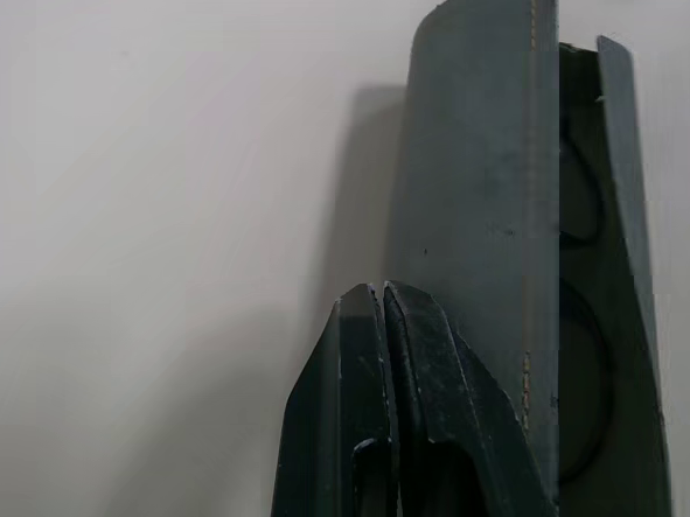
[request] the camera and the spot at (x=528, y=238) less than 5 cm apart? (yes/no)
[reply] no
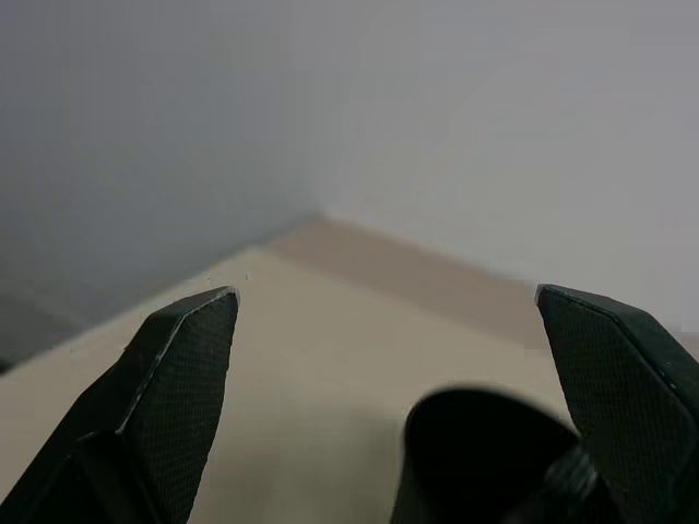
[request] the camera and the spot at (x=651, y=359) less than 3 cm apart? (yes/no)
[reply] no
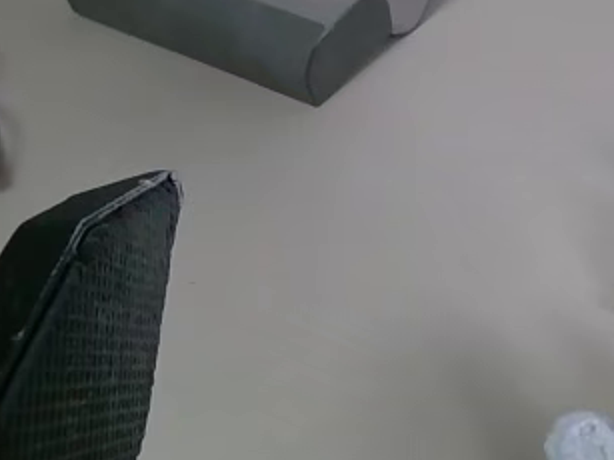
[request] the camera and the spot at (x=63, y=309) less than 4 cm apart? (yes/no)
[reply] no
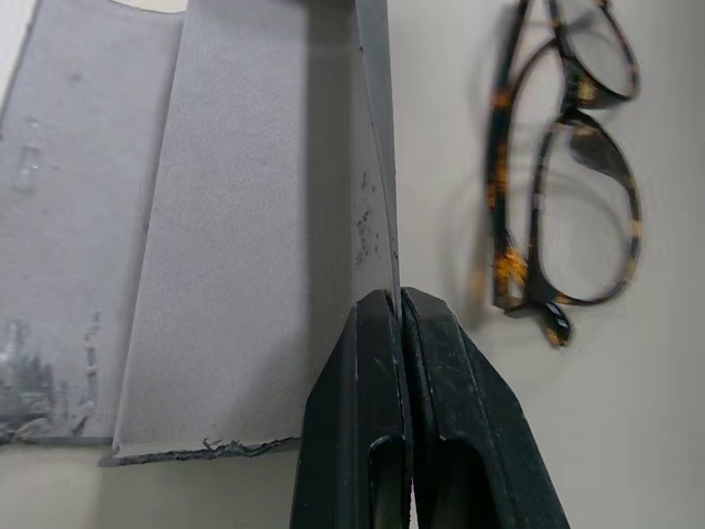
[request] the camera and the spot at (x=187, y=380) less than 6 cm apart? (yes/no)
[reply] no
